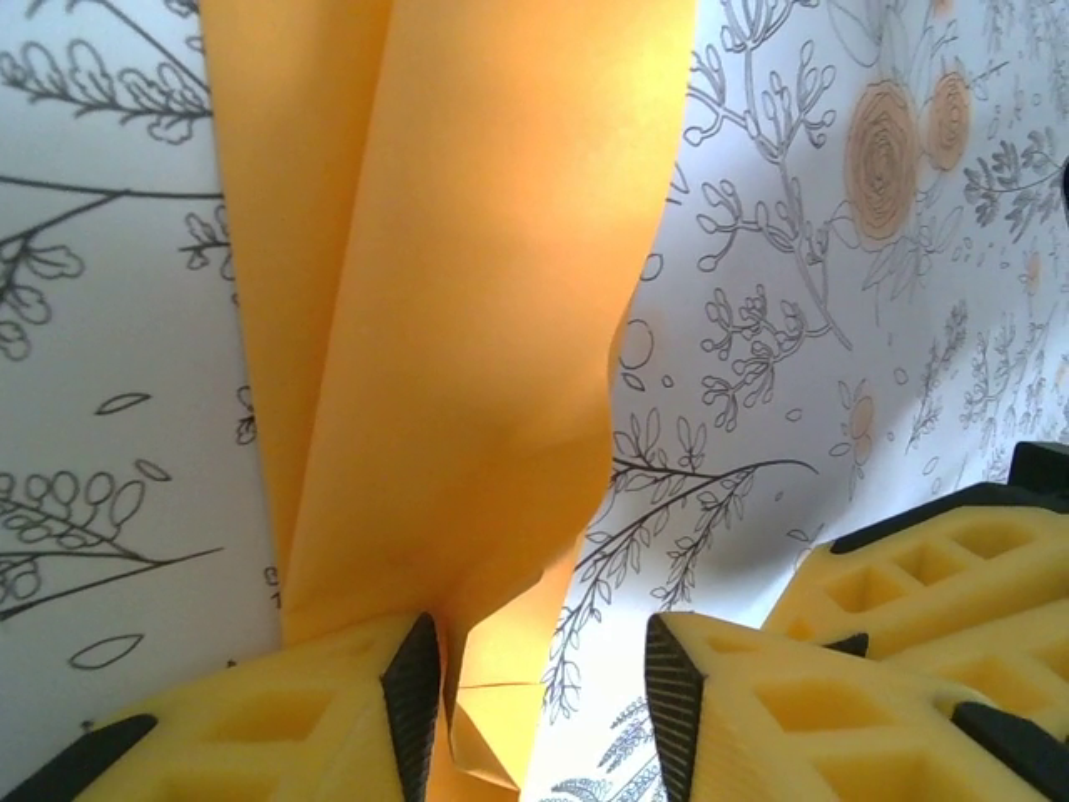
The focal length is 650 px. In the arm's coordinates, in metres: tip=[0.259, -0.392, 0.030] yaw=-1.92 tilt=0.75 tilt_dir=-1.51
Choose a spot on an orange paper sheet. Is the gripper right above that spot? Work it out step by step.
Orange paper sheet: at (503, 141)
Going straight down, the gripper lands at: (511, 615)
Offset right in the image ≈ -0.004 m
Offset up in the image ≈ 0.069 m
Image right, in the arm's axes = (cos(yaw), sin(yaw)) = (cos(-1.92), sin(-1.92)) = (-0.342, -0.940)
Image up, in the arm's axes = (-sin(yaw), cos(yaw)) = (0.940, -0.342)
Move = offset right * image right + offset up * image up = -0.004 * (-0.342, -0.940) + 0.069 * (0.940, -0.342) = (0.066, -0.020) m
Goal = tip + move = (0.259, -0.392) + (0.066, -0.020) = (0.325, -0.412) m
Distance to move = sqrt(0.066^2 + (-0.020)^2) = 0.069 m
Lined up (within 0.02 m)? 0.069 >= 0.02, so no
